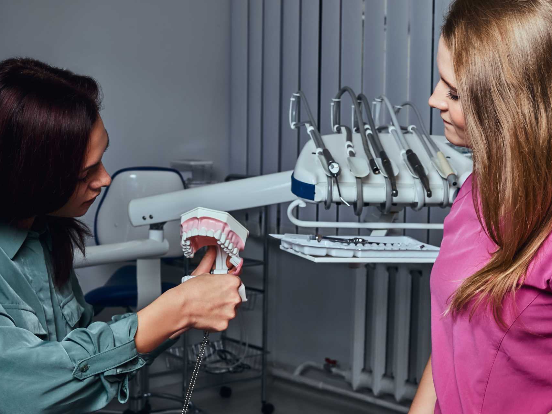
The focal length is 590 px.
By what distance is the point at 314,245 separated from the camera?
4.98 feet

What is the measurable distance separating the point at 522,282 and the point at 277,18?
2832 millimetres

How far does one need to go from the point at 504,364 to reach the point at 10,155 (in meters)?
0.79

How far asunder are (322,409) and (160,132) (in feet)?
5.73

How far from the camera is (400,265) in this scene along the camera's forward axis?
9.28 feet

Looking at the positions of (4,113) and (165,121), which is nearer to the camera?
(4,113)

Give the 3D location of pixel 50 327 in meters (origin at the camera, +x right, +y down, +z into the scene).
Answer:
(-0.40, 0.21, 1.06)

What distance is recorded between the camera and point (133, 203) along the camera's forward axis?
6.53ft

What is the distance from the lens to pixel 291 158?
3.34 meters

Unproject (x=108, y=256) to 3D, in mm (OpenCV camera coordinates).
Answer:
(-590, 174, 2088)

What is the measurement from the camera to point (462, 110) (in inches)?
33.2

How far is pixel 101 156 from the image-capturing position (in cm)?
102

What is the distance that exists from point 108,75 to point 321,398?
6.77ft

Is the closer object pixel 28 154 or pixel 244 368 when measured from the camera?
pixel 28 154

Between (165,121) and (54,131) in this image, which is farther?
(165,121)

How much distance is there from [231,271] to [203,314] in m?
0.24

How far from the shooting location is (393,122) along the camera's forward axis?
1.84 metres

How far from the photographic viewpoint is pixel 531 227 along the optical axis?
807mm

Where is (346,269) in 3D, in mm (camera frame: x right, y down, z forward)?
(378, 335, 3184)

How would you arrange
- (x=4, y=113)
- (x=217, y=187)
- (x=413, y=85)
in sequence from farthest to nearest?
(x=413, y=85) > (x=217, y=187) > (x=4, y=113)

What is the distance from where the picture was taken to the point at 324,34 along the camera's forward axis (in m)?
3.12

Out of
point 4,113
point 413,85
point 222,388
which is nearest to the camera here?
point 4,113

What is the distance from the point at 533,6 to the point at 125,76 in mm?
2720
